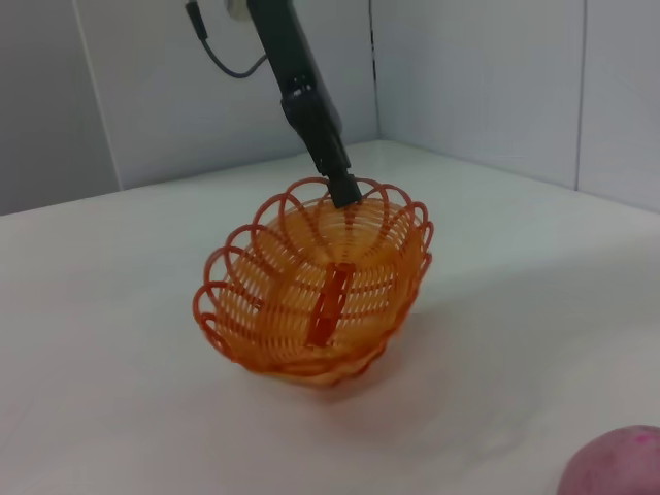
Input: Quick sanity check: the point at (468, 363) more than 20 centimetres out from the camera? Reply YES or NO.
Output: YES
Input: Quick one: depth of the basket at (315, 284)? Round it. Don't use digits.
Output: forty-one centimetres
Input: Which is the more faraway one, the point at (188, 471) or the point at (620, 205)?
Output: the point at (620, 205)
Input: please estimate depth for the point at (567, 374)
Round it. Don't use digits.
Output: thirty-five centimetres
